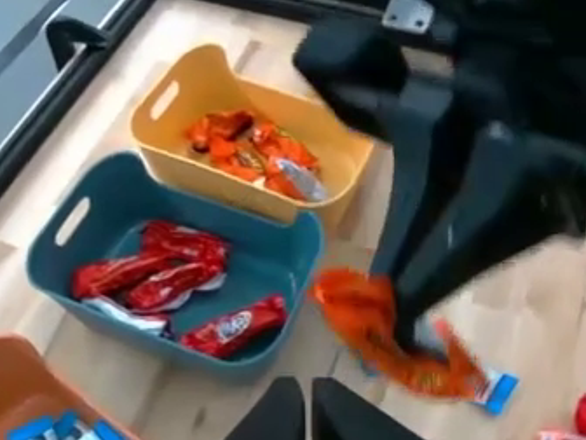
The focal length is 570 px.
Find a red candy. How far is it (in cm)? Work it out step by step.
Pixel: (164, 294)
Edges: (128, 304), (224, 270)
Apparent span = √((224 − 128)² + (304 − 270)²) = 102 px
True span ≈ 8.4 cm
Depth = focal length × true span / apparent span = 570 × 8.4 / 102 = 46.9 cm
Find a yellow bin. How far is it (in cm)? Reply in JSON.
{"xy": [199, 89], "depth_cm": 54.9}
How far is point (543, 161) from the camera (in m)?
0.170
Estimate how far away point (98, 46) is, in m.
0.631
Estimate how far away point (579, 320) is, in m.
0.468
